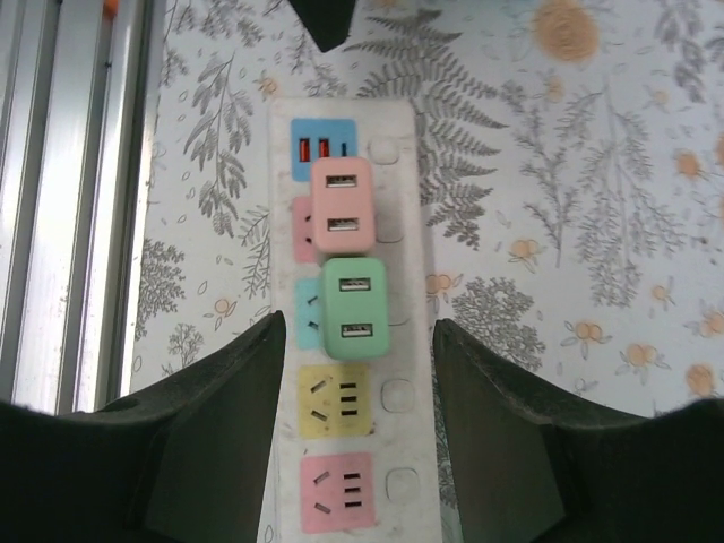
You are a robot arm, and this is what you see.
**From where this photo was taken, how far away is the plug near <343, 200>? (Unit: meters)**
0.179

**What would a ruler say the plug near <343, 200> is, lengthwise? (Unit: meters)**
0.040

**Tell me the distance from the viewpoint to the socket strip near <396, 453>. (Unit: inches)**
8.3

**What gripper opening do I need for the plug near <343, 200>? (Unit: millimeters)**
24

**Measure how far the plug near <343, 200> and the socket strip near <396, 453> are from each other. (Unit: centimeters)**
12.2

